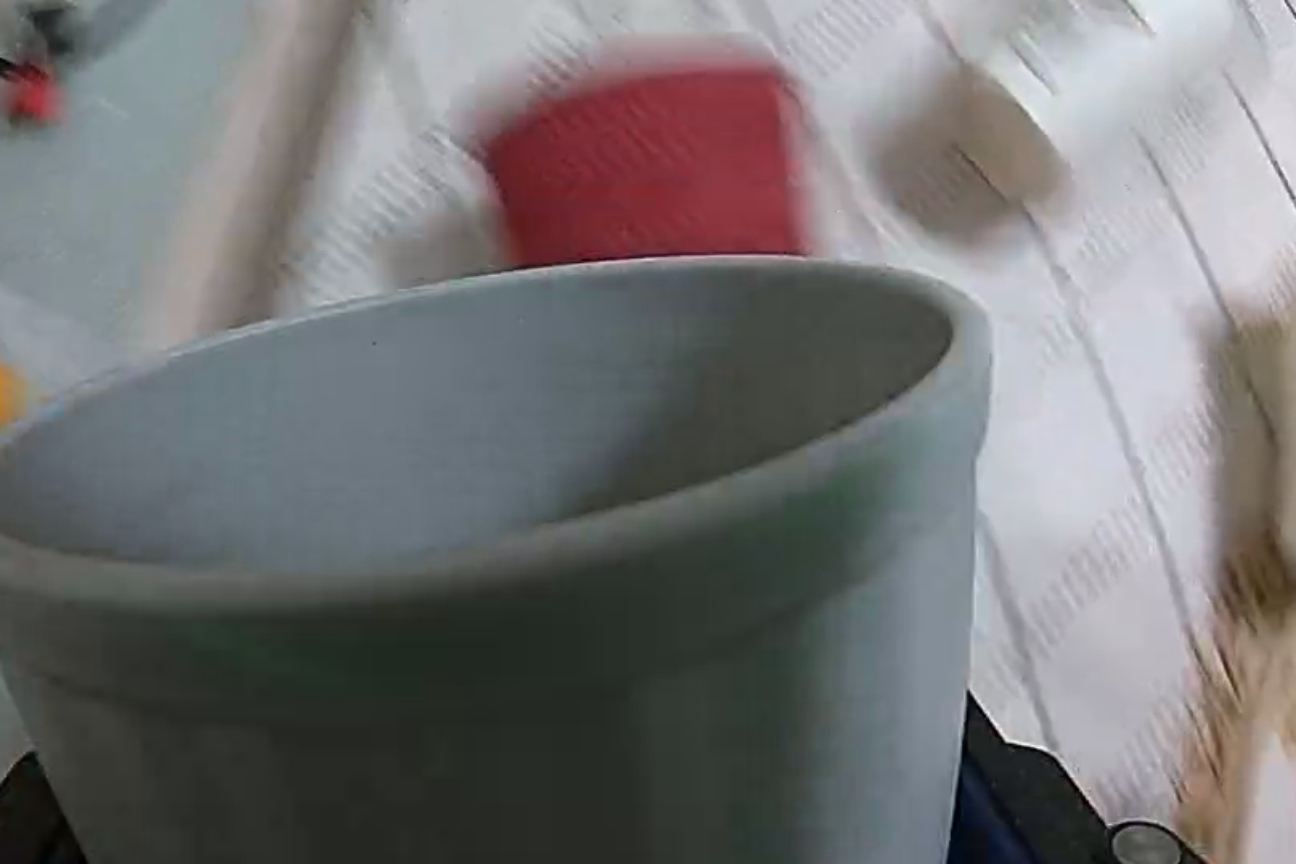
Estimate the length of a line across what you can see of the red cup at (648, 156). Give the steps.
Real size ≈ 7.4 cm
Opposite edges: (481, 164), (800, 149)
Apparent size = √((800 − 481)² + (164 − 149)²) = 319 px
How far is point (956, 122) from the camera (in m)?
0.27
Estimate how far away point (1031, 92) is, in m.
0.23
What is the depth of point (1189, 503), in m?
0.26
